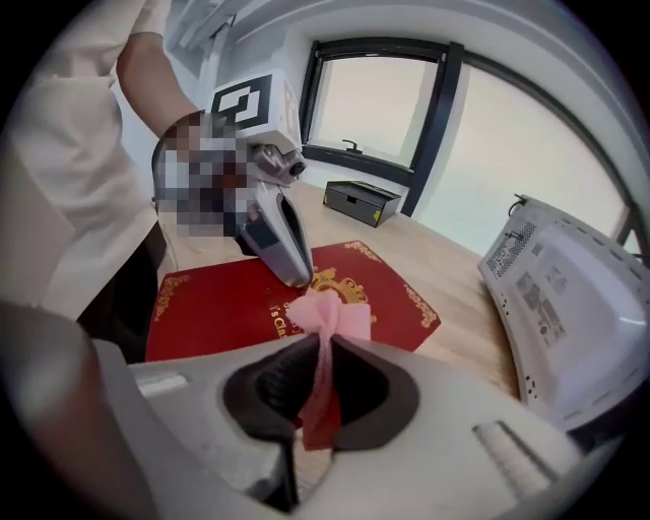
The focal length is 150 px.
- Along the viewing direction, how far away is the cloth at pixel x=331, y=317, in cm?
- Approximately 11.7 cm.
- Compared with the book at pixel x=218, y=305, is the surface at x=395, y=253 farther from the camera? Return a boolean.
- true
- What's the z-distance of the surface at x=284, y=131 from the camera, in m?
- Roughly 0.091 m.
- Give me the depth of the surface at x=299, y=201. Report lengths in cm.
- I'd estimate 50.1 cm.
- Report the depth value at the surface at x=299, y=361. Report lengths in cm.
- It's about 7.8 cm away.
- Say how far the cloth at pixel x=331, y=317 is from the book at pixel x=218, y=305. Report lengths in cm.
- Best guess: 10.4 cm.
